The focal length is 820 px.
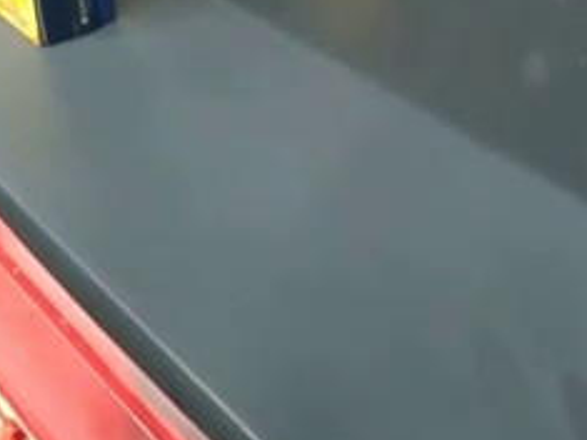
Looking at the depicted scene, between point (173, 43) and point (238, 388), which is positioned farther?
point (173, 43)

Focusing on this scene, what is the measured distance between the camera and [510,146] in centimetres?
28.3

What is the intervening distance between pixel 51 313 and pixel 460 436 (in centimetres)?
11.1

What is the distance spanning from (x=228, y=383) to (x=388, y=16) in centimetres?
19.2

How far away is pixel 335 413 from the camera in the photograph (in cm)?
20.4

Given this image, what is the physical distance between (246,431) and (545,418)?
73 mm

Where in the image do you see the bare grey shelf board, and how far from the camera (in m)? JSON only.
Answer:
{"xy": [380, 208], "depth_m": 0.257}

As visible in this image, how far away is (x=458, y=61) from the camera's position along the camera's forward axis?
0.320 meters

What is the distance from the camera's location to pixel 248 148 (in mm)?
273

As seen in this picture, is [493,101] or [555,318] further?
[493,101]

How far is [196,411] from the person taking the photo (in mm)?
201

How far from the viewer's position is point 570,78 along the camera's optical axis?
0.315 meters

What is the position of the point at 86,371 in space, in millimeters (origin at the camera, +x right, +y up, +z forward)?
(-55, -40, 216)

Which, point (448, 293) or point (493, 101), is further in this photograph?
point (493, 101)

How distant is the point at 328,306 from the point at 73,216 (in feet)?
0.267

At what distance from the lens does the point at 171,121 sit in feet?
0.924

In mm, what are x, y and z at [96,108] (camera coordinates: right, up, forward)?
(-70, 39, 283)

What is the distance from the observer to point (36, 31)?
0.994ft
